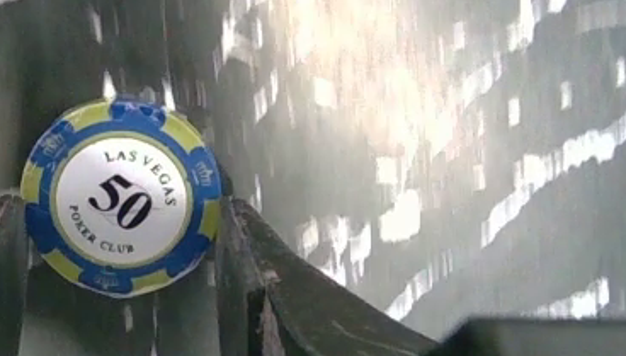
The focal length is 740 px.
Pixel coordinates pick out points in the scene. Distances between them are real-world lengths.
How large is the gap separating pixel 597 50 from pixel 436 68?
3.2cm

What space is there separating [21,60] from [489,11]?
0.092 m

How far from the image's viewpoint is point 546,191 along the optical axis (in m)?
0.165

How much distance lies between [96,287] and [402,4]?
0.082 meters

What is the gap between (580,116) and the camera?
16.1cm

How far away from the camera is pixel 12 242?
0.391 ft

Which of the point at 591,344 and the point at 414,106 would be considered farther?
the point at 414,106

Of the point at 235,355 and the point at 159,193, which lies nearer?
the point at 235,355

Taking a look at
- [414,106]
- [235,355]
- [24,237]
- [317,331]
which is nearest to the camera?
[317,331]

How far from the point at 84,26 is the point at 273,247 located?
0.195 feet

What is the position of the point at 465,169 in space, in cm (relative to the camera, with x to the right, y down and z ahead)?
(3.0, -0.2, 16.0)

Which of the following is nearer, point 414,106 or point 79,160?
point 79,160

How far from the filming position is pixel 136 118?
0.447 feet

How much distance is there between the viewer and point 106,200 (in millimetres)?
137

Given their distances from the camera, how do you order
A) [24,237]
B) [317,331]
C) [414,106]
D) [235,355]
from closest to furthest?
[317,331]
[235,355]
[24,237]
[414,106]

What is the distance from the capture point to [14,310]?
11.9 centimetres

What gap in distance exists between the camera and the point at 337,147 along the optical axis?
0.154 meters

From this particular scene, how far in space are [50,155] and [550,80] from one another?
3.92 inches

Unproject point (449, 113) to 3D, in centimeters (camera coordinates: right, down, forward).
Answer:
(2.6, -1.3, 15.6)

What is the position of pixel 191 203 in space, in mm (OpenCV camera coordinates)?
(-24, 5, 141)

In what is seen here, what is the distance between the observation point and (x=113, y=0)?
13.7 cm

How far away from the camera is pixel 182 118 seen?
0.470 ft

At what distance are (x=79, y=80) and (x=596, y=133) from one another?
0.344 ft
